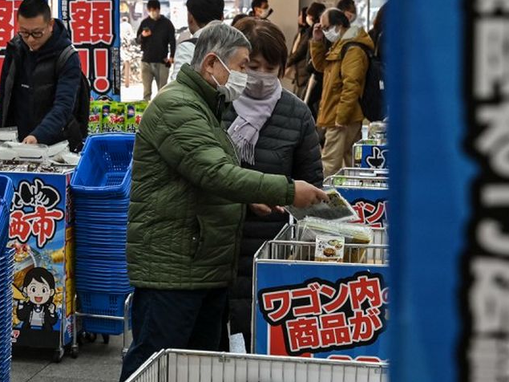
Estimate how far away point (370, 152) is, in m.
9.273
